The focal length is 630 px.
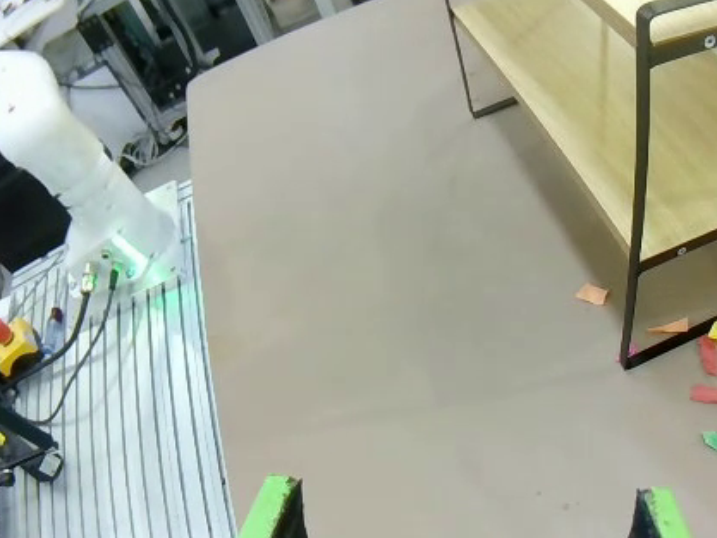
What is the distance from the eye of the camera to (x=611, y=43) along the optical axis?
51.5cm

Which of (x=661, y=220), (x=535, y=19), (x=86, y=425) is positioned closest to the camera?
(x=661, y=220)

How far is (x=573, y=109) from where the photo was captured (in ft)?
1.61

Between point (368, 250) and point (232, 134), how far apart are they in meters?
0.42

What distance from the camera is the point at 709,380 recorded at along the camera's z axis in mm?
465

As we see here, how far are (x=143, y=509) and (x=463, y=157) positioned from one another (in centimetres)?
64.2

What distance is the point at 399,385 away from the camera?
1.989 ft

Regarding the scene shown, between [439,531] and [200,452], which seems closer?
[439,531]

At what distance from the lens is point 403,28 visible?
98.1 cm

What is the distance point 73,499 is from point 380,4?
97.9 cm

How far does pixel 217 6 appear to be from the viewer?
93.29 inches

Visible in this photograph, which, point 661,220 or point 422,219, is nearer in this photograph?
point 661,220

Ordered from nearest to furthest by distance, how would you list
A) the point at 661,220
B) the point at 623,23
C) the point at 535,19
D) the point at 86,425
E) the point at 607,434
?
the point at 623,23, the point at 661,220, the point at 607,434, the point at 535,19, the point at 86,425

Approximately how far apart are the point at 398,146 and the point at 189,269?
16.51 inches

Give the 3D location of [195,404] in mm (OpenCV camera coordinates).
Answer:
(-236, 191, 866)

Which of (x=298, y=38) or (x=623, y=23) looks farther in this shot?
(x=298, y=38)

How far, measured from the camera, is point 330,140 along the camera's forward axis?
2.903ft

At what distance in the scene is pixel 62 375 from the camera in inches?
40.63

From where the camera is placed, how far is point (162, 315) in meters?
1.01

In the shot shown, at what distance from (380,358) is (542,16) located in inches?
15.20

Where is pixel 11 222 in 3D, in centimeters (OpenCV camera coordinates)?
(-87.3, -12.7, 141.6)

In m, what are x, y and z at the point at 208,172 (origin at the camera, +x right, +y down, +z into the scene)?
(-0.240, -0.155, 0.981)

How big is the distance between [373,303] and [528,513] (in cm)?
28.8
